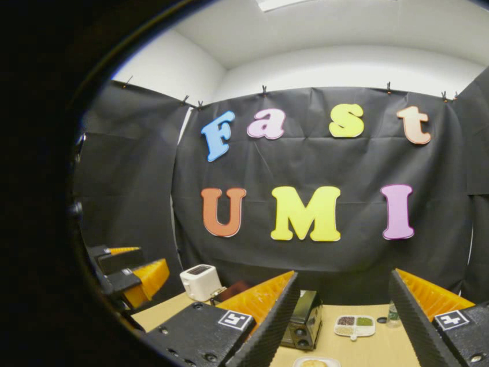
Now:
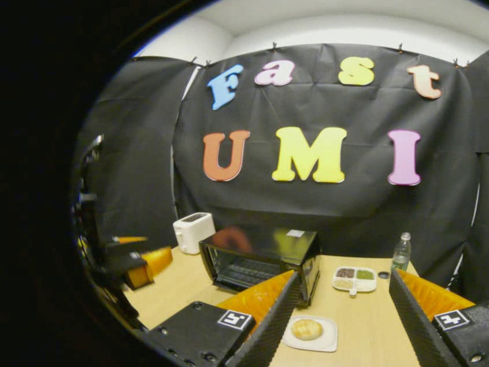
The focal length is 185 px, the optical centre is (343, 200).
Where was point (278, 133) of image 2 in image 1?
[274, 192]
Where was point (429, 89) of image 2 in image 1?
[419, 134]
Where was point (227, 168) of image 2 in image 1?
[227, 225]
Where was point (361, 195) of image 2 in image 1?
[357, 251]
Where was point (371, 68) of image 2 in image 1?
[360, 116]
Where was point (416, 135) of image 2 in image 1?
[408, 189]
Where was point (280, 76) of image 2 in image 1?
[271, 128]
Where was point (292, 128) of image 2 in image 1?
[287, 188]
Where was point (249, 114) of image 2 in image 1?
[244, 169]
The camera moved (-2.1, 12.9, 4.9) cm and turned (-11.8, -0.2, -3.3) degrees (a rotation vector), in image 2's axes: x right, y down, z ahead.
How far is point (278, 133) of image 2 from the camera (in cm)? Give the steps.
Same point in image 1: (274, 192)
Lens distortion: too large to triangulate
Estimated depth ≈ 85.4 cm
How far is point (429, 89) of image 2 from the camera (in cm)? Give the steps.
Same point in image 1: (419, 134)
Lens distortion: too large to triangulate
Estimated depth ≈ 78.0 cm
